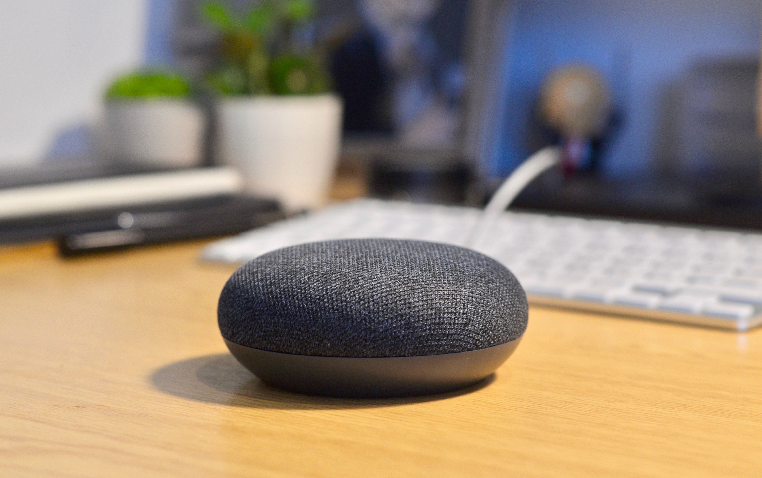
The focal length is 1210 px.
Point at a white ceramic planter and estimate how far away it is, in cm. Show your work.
Pixel: (282, 145)
Edges: (218, 114), (334, 169)
Size in pixels = √((334 - 218)² + (169 - 114)²) = 128 px
Real size ≈ 7.9 cm
Depth = focal length × real size / size in pixels = 1210 × 7.9 / 128 = 74.7 cm
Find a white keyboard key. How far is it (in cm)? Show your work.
Pixel: (729, 311)
Edges: (702, 309), (754, 312)
Size in pixels = √((754 - 702)² + (312 - 309)²) = 52 px
Real size ≈ 1.9 cm
Depth = focal length × real size / size in pixels = 1210 × 1.9 / 52 = 44.2 cm
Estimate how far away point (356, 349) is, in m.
0.372
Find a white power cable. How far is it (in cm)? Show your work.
Pixel: (513, 190)
Edges: (466, 244), (553, 146)
Size in pixels = √((553 - 466)² + (244 - 146)²) = 131 px
Real size ≈ 6.2 cm
Depth = focal length × real size / size in pixels = 1210 × 6.2 / 131 = 57.3 cm
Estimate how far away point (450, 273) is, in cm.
38.8
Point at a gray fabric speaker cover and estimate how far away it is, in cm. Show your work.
Pixel: (373, 300)
Edges: (219, 300), (526, 300)
Size in pixels = 526 - 219 = 307 px
Real size ≈ 9.6 cm
Depth = focal length × real size / size in pixels = 1210 × 9.6 / 307 = 37.8 cm
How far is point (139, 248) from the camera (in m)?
0.595
